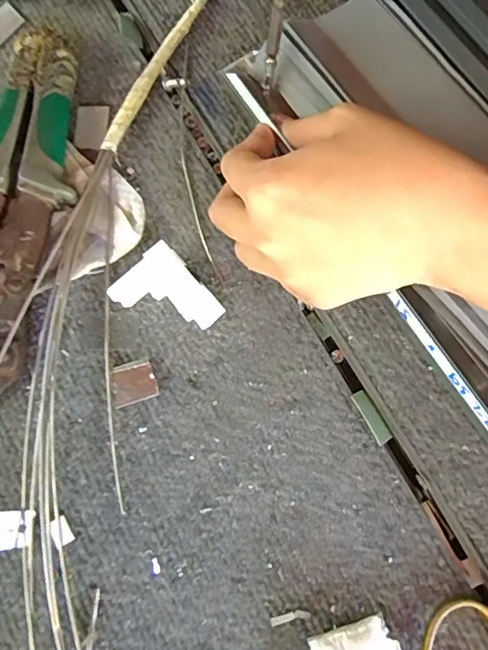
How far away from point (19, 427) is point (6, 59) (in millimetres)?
216

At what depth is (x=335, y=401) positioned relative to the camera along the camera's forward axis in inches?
10.11

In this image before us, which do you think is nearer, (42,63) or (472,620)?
(472,620)

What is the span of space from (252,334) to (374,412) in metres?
0.07

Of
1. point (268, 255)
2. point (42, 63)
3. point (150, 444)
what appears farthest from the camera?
point (42, 63)

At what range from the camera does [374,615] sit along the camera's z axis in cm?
23.2

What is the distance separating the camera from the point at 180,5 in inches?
12.48

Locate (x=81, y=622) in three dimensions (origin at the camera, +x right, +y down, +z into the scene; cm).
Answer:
(-7.2, 13.2, 24.8)

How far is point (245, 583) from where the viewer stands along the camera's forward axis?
0.24 meters

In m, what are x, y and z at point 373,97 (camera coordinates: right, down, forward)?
(0.066, -0.116, 0.261)

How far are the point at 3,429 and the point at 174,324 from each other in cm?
9.6

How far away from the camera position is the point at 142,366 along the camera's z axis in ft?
0.88

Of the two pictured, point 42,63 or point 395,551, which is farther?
point 42,63

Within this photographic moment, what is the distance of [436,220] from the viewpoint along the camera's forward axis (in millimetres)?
196

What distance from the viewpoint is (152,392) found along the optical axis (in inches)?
10.37

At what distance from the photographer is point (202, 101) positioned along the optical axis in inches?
11.88

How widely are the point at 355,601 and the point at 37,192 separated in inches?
9.84

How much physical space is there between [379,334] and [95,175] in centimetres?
17.1

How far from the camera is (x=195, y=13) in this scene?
30.8cm

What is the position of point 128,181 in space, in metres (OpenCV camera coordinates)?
(-0.062, -0.078, 0.290)

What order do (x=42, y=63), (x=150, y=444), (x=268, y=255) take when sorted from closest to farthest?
(x=268, y=255)
(x=150, y=444)
(x=42, y=63)

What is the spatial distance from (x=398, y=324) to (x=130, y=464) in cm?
14.8

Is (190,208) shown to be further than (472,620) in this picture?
Yes
